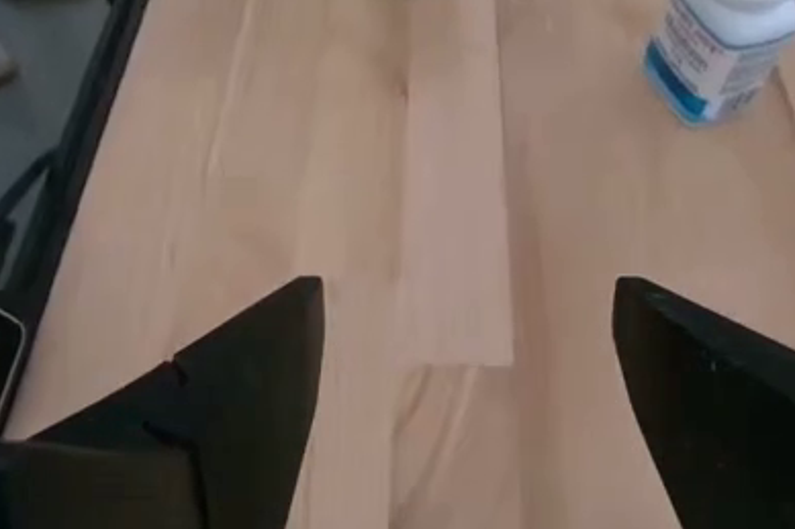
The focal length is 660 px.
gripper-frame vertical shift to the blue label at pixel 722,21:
Up 1.0 in
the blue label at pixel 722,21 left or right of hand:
Right
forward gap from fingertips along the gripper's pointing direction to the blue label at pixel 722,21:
6.9 in
